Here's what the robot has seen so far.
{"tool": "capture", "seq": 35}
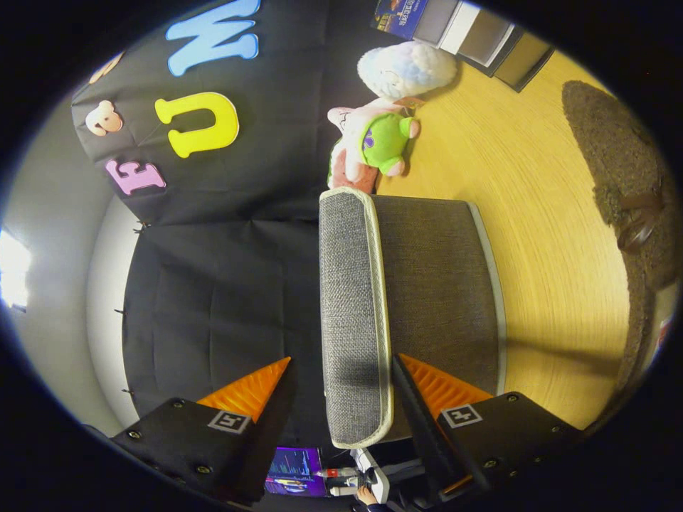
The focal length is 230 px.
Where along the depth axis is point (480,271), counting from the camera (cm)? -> 19.6 cm
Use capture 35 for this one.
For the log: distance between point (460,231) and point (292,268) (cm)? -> 89.1 cm
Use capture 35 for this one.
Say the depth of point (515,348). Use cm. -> 15.6 cm
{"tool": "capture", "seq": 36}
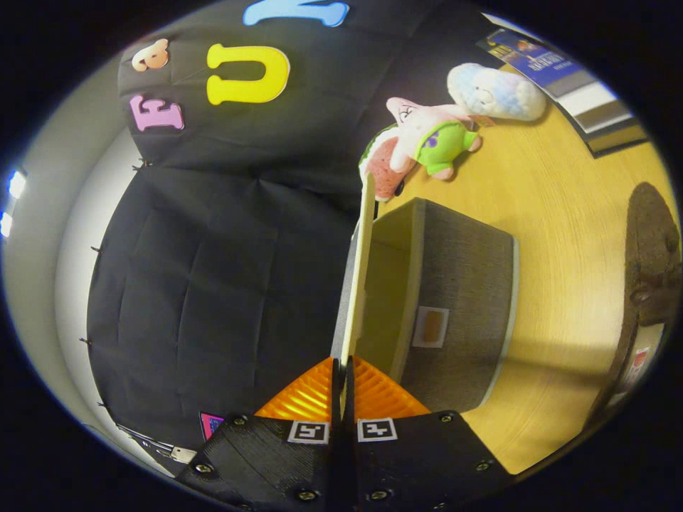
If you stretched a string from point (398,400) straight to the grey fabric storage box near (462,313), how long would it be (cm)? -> 13.4 cm
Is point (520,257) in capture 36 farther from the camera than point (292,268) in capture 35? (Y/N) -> N
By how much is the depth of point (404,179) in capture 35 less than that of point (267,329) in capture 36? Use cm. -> 43.9 cm
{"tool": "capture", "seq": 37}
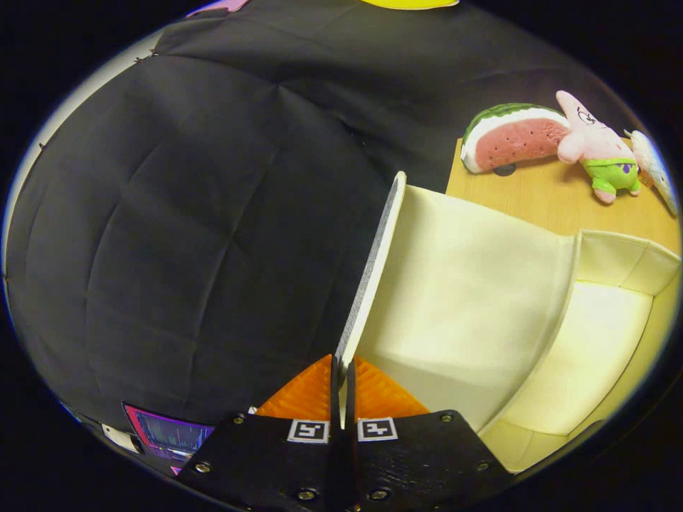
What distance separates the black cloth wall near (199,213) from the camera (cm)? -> 51.0 cm
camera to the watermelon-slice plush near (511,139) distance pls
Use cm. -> 29.4 cm
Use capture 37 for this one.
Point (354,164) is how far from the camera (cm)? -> 73.6 cm
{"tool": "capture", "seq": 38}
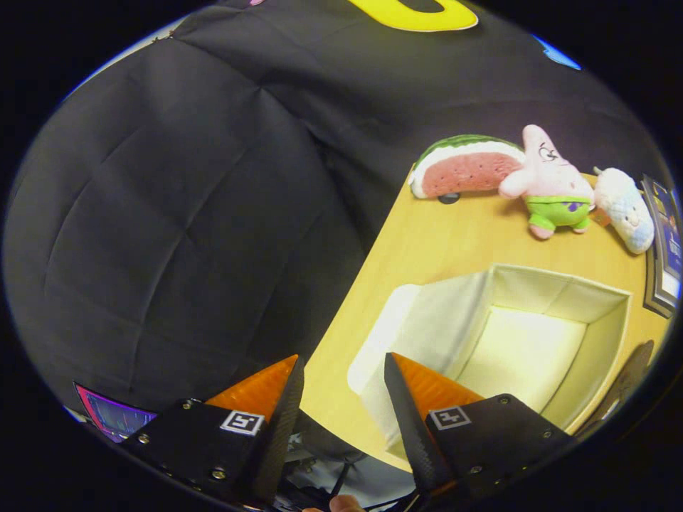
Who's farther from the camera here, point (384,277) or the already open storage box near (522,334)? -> point (384,277)
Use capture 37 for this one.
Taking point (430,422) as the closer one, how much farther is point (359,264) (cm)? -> 69.5 cm
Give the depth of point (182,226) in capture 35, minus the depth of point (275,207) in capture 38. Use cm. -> 42.4 cm
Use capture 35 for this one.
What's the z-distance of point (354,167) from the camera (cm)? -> 45.2 cm
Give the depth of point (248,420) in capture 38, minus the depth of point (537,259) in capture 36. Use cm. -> -14.1 cm
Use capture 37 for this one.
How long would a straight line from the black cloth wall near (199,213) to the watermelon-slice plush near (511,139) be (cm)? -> 72.6 cm
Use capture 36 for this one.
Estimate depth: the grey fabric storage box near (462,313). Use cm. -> 18.8 cm
